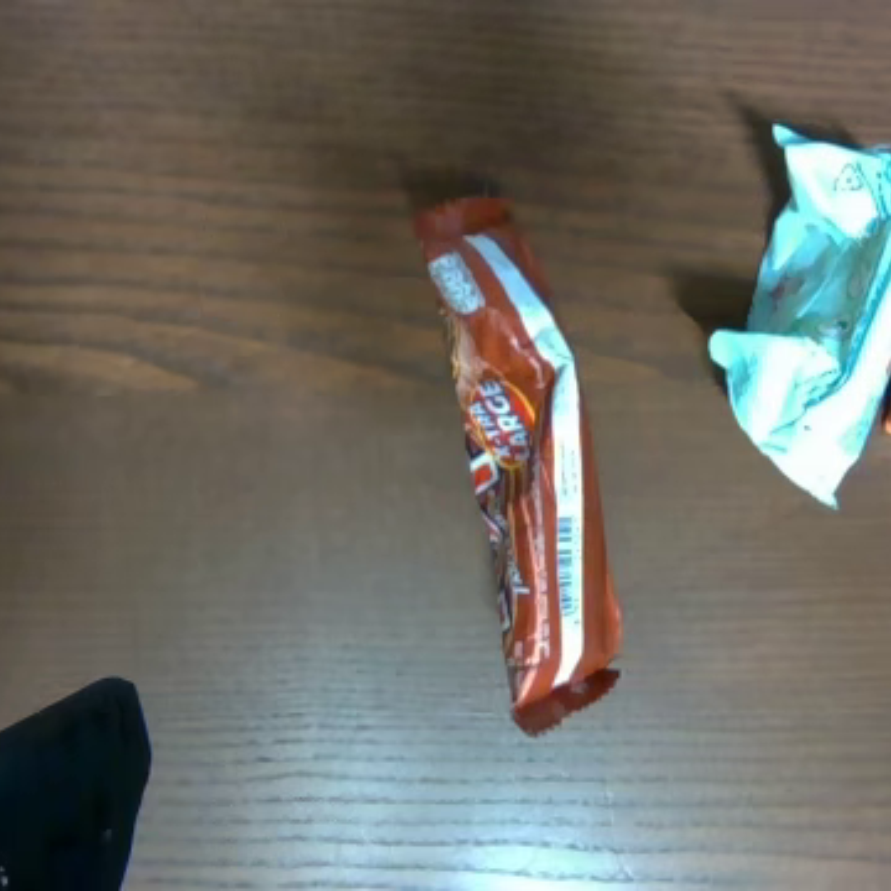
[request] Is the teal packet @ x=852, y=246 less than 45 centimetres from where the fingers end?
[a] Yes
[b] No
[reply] [a]
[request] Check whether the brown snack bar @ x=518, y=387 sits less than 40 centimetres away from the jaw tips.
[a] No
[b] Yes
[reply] [b]
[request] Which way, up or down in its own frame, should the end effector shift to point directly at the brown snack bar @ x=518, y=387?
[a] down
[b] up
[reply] [a]
